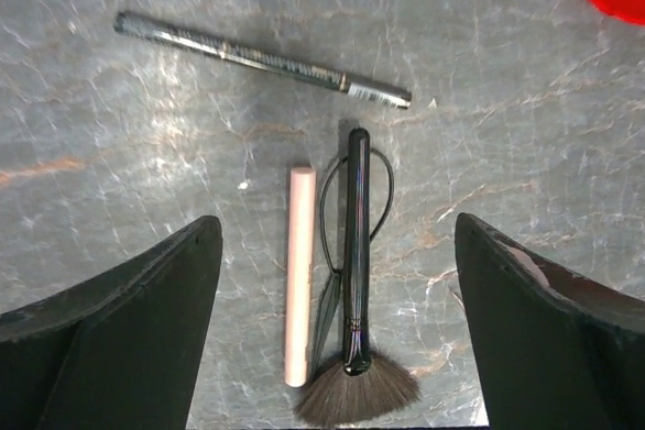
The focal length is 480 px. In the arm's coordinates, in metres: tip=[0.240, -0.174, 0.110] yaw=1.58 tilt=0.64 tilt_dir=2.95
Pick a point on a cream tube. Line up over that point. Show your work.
Cream tube: at (304, 174)
Where the gripper would land: (309, 154)
Offset right in the picture ~ -0.003 m
Offset up in the picture ~ -0.008 m
Picture right, in the arm's axes = (cos(yaw), sin(yaw)) = (cos(1.58), sin(1.58)) = (-0.009, 1.000)
Picture up, in the arm's axes = (-sin(yaw), cos(yaw)) = (-1.000, -0.009)
Move = offset right * picture right + offset up * picture up = -0.003 * (-0.009, 1.000) + (-0.008) * (-1.000, -0.009) = (0.008, -0.003) m
Target = tip + move = (0.240, -0.174) + (0.008, -0.003) = (0.248, -0.177) m
Distance to move = sqrt(0.008**2 + (-0.003)**2) = 0.009 m
Lined up already (within 0.02 m)? 0.009 < 0.02, so yes
